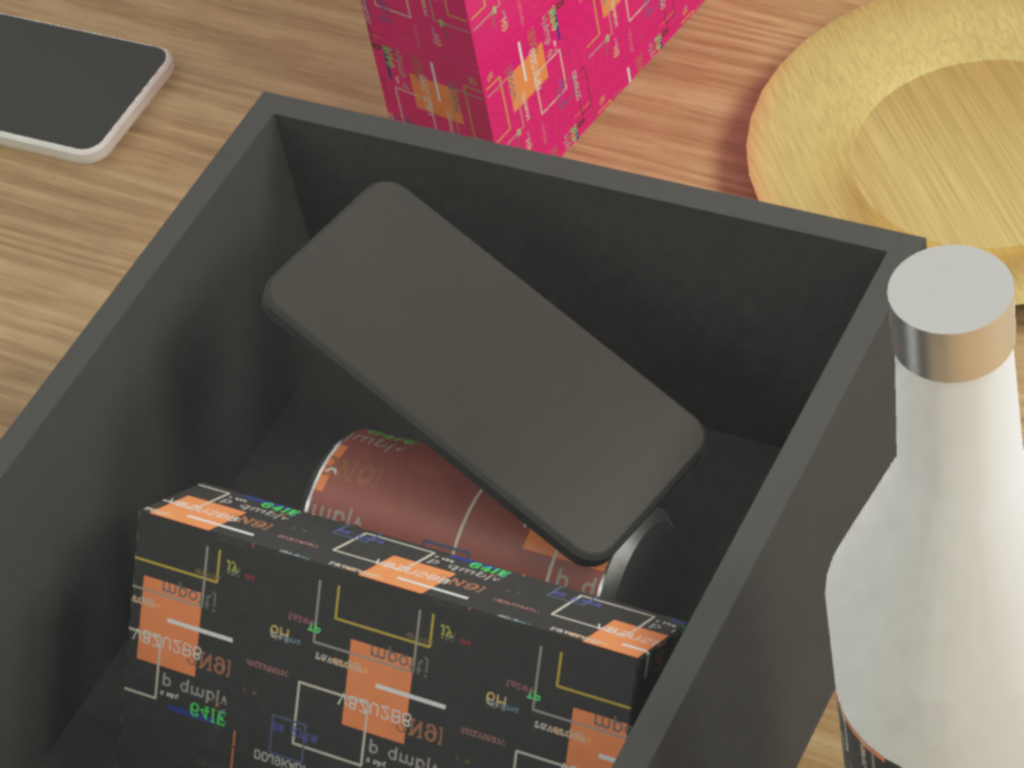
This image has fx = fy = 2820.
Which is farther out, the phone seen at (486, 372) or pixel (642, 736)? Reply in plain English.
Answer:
In this photo, of the phone seen at (486, 372) and pixel (642, 736), the more distant one is the phone seen at (486, 372).
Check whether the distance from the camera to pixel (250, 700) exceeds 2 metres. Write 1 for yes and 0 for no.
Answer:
0
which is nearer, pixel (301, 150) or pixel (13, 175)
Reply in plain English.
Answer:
Out of pixel (301, 150) and pixel (13, 175), closest to the camera is pixel (301, 150).
